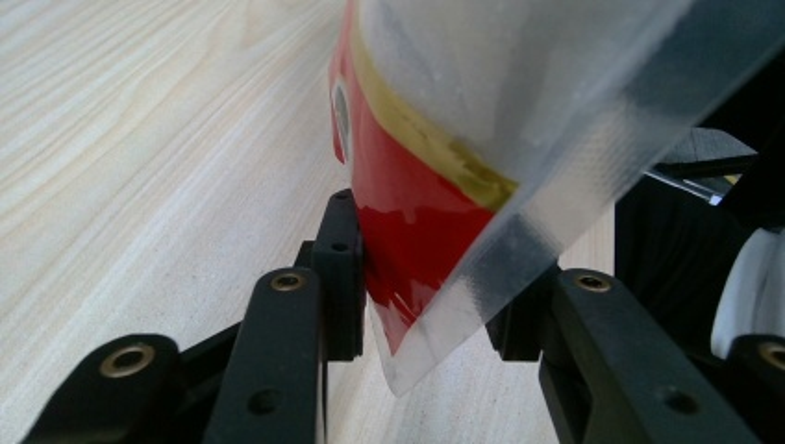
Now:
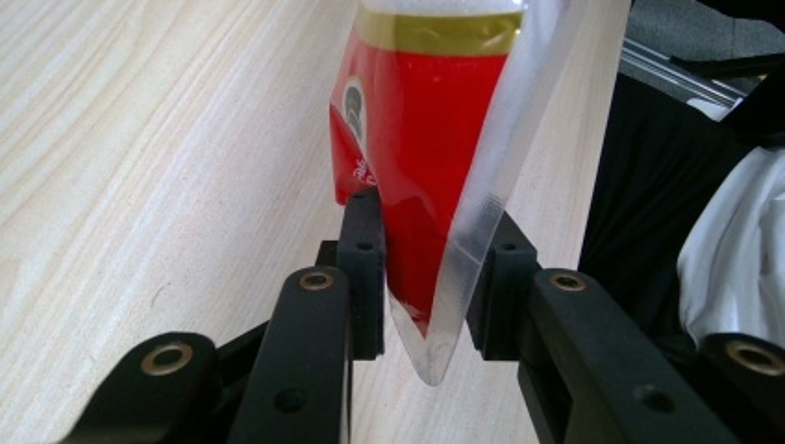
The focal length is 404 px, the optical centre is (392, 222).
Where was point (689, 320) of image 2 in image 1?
hidden
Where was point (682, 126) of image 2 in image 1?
[680, 208]
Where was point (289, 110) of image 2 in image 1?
[280, 179]
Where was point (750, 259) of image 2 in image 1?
out of view
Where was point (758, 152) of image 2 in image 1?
[762, 234]
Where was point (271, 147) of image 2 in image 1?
[257, 216]
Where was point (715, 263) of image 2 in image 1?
hidden
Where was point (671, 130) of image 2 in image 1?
[670, 212]
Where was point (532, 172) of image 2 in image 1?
hidden
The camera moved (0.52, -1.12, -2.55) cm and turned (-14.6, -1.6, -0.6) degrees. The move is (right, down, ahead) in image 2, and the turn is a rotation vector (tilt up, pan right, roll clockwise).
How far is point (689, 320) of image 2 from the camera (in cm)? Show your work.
Match in image 1: hidden, so can't triangulate
Depth by eye ≈ 27.5 cm
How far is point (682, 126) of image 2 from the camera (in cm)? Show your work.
Match in image 1: (680, 208)
Lens distortion: small
Without the rotation = (680, 208) rotated by (14.6, 1.6, 0.6) degrees = (711, 104)
Parallax in x = 711 - 682 = 29 px
Pixels from centre = 711 - 392 = 319 px
Depth = (focal length · move right - pixels from centre · move ahead) / parallax = (404 · 0.52 - 319 · (-2.55)) / 29 = (210.08 - (-813.45)) / 29 = 1023.53 / 29 = 35.3 cm
